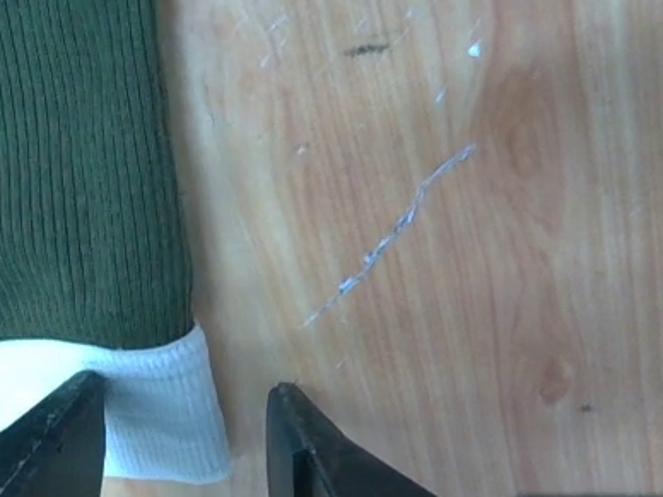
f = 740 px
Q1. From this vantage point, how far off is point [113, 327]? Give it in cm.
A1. Roughly 13.7cm from the viewpoint.

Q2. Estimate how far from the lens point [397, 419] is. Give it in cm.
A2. 15.0cm from the camera.

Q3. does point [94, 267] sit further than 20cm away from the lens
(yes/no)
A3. no

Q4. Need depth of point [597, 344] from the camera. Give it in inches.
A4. Close to 5.7in.

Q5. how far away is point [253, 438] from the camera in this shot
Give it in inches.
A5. I'd say 6.0in.

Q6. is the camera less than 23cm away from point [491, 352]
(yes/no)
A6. yes

